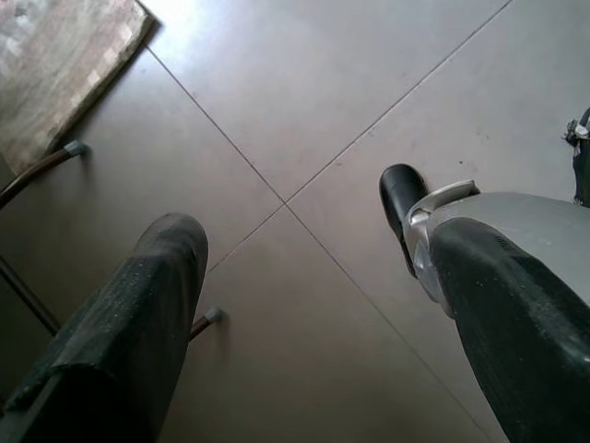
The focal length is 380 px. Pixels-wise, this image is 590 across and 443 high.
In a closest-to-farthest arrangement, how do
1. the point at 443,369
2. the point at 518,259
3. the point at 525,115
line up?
the point at 518,259
the point at 525,115
the point at 443,369

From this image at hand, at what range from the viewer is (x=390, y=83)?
1.936ft

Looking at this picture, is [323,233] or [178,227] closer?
[178,227]

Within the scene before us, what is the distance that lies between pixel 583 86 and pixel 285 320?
612 millimetres

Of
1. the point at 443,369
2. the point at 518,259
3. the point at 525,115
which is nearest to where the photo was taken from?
the point at 518,259

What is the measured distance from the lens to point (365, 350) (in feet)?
2.250

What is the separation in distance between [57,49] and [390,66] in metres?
0.602

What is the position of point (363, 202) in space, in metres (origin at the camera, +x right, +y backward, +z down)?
(0.114, -0.636, -0.034)

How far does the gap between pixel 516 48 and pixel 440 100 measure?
0.126 meters

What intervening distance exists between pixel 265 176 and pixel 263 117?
0.102 m

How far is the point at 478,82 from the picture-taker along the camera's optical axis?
564mm

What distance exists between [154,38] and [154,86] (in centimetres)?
8.0

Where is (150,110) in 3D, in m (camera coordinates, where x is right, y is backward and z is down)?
(-0.269, -0.676, -0.207)

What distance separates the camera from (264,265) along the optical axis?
69.7 cm

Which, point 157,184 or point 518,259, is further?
point 157,184

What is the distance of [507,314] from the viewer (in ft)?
0.221

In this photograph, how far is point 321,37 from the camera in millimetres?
593

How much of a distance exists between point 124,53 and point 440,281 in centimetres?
72.6

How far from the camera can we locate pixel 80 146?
713 millimetres

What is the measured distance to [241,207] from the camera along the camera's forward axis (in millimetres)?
683

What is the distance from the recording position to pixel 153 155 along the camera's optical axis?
69.5 cm

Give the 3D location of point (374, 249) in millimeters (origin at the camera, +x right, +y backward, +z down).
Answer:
(135, -647, 47)

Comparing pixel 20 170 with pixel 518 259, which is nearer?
pixel 518 259
